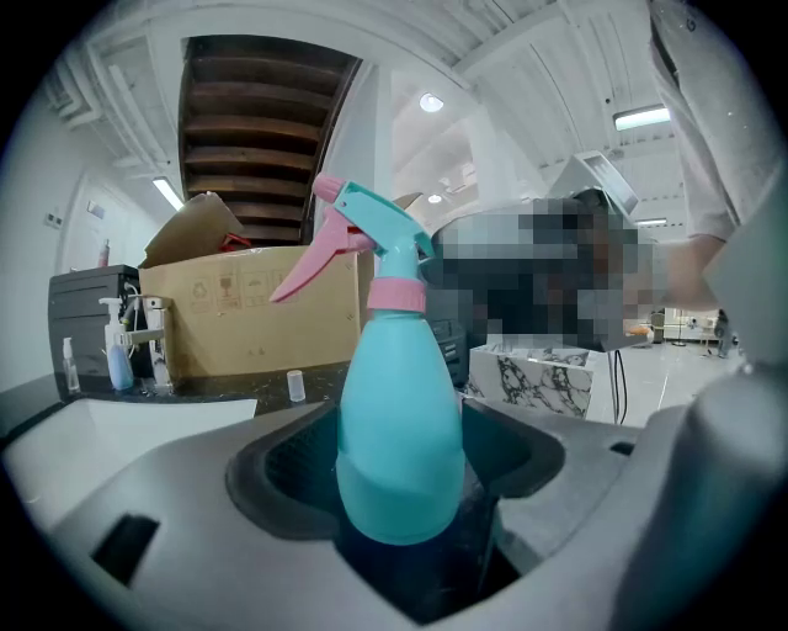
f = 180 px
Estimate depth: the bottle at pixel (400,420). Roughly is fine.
7 cm
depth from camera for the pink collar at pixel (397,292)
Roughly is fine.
8 cm
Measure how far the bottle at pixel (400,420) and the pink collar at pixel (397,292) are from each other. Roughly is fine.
5 cm
